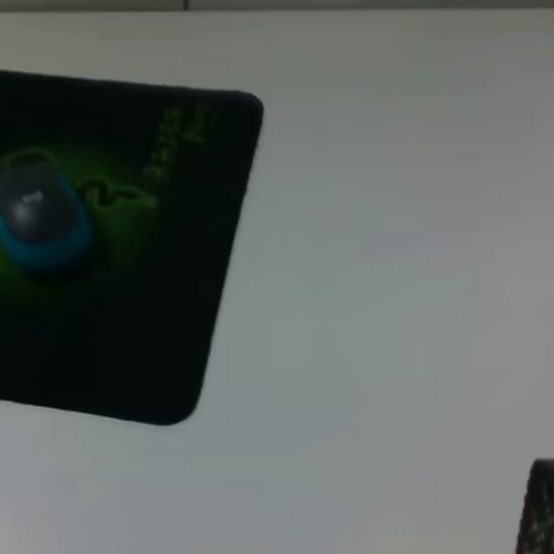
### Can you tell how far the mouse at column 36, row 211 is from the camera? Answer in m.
Around 0.468 m.

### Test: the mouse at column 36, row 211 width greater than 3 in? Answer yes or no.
no

